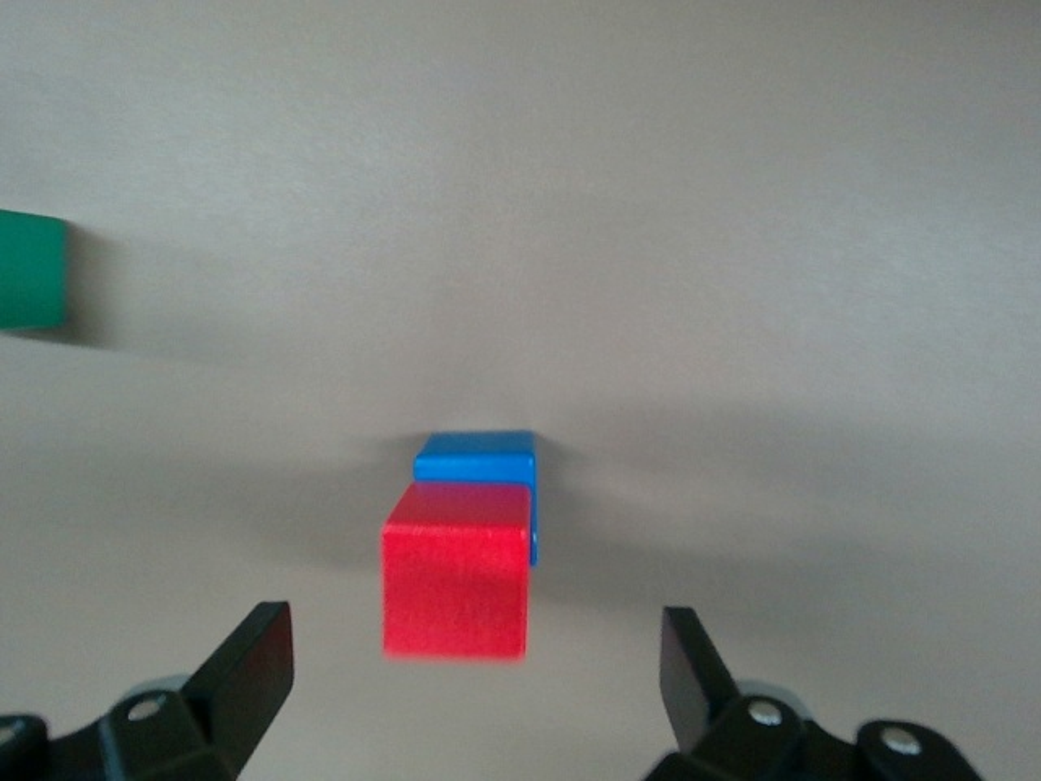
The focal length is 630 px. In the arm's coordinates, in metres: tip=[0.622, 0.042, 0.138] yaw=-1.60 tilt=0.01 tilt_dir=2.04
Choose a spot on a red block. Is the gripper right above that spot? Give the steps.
Red block: at (457, 541)
Going straight down, the gripper lands at: (491, 561)
Gap right in the image ≈ -0.011 m
Gap up in the image ≈ 0.007 m
Image right, in the arm's axes = (cos(yaw), sin(yaw)) = (cos(-1.60), sin(-1.60)) = (-0.029, -1.000)
Image up, in the arm's axes = (-sin(yaw), cos(yaw)) = (1.000, -0.029)
Move = gap right × image right + gap up × image up = -0.011 × (-0.029, -1.000) + 0.007 × (1.000, -0.029) = (0.007, 0.011) m
New position = tip + move = (0.622, 0.042) + (0.007, 0.011) = (0.629, 0.053) m
Length of the move = √(0.007² + 0.011²) = 0.013 m
Lined up (within 0.02 m)? 0.013 < 0.02, so yes
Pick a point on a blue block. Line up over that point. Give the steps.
Blue block: at (452, 456)
Going straight down, the gripper lands at: (491, 561)
Gap right in the image ≈ -0.019 m
Gap up in the image ≈ 0.022 m
Image right, in the arm's axes = (cos(yaw), sin(yaw)) = (cos(-1.60), sin(-1.60)) = (-0.029, -1.000)
Image up, in the arm's axes = (-sin(yaw), cos(yaw)) = (1.000, -0.029)
Move = gap right × image right + gap up × image up = -0.019 × (-0.029, -1.000) + 0.022 × (1.000, -0.029) = (0.023, 0.018) m
New position = tip + move = (0.622, 0.042) + (0.023, 0.018) = (0.645, 0.060) m
Length of the move = √(0.023² + 0.018²) = 0.029 m
Lined up to begin with (within 0.02 m)? 0.029 ≥ 0.02, so no
